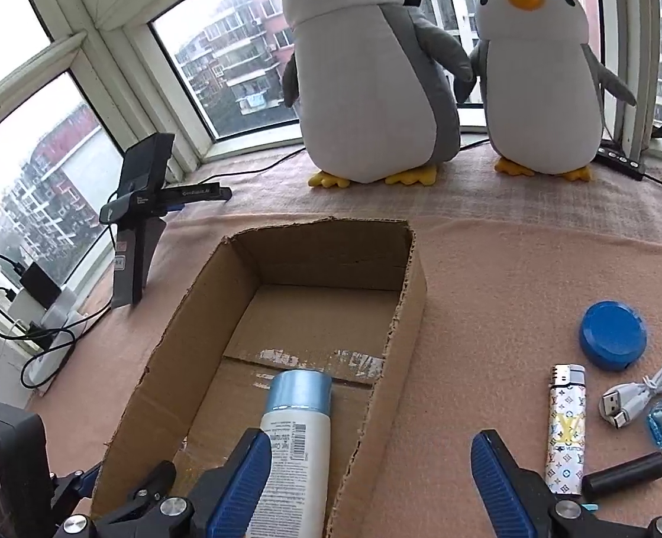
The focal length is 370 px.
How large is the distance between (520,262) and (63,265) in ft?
2.165

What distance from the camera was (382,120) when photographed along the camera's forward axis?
0.345 meters

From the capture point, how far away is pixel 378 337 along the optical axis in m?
0.249

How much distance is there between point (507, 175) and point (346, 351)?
25.3 cm

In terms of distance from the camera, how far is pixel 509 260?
0.871ft

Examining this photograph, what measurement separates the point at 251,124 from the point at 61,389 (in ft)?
1.687

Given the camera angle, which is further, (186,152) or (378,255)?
(186,152)

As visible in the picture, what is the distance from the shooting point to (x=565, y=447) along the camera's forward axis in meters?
0.151

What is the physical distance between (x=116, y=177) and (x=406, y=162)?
53.6 centimetres

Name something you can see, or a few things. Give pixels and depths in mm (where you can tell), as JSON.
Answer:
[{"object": "round blue lid", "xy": [612, 334], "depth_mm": 180}, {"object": "patterned lighter", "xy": [567, 432], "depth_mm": 156}, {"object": "black cylinder", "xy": [626, 473], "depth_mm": 122}, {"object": "coiled USB cable", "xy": [646, 388]}]

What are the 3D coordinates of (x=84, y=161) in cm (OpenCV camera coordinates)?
(-44.3, -21.5, 53.2)

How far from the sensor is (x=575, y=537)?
4.7cm

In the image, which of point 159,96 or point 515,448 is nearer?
point 515,448

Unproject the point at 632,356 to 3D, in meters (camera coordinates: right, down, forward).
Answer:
(0.187, 0.045, 0.166)

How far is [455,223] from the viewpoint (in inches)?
12.29

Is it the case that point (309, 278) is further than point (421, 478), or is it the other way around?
point (309, 278)

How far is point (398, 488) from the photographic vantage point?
0.179 metres

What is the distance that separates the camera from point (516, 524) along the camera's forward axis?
0.192ft
